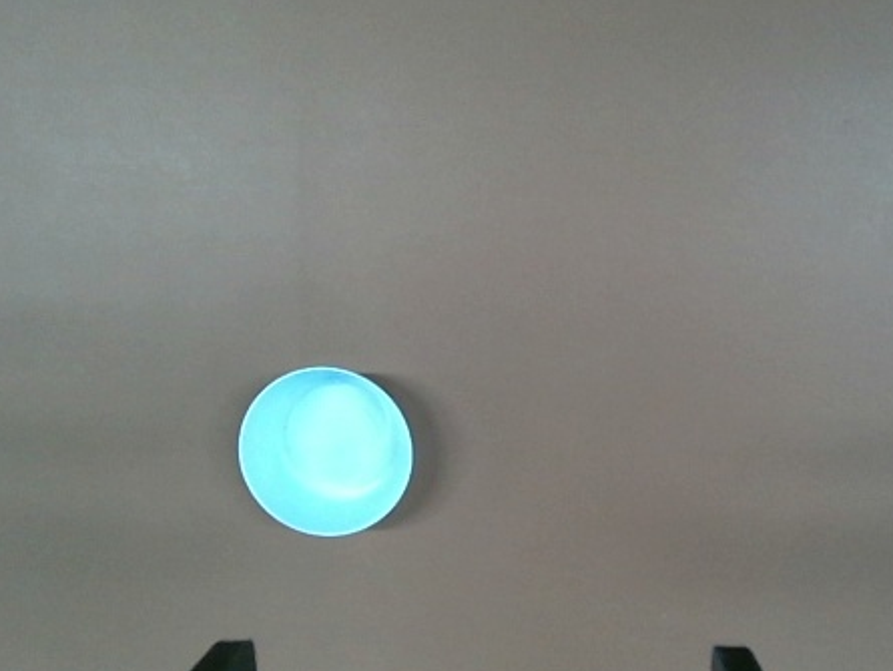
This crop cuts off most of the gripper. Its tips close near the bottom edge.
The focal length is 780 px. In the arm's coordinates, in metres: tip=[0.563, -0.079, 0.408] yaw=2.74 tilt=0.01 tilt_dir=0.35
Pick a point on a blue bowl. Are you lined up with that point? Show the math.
Blue bowl: pixel (326, 442)
Spot straight below the gripper: (528, 392)
Gap right in the picture: about -0.150 m
Gap up in the picture: about -0.035 m
Picture right, in the arm's axes = (cos(yaw), sin(yaw)) = (cos(2.74), sin(2.74)) = (-0.920, 0.391)
Picture up, in the arm's axes = (-sin(yaw), cos(yaw)) = (-0.391, -0.920)
Move = gap right * picture right + gap up * picture up = -0.150 * (-0.920, 0.391) + (-0.035) * (-0.391, -0.920) = (0.152, -0.026) m
Target = tip + move = (0.563, -0.079) + (0.152, -0.026) = (0.715, -0.105) m
Distance to move = sqrt(0.152^2 + (-0.026)^2) = 0.154 m
Lined up (within 0.02 m)? 0.154 >= 0.02, so no
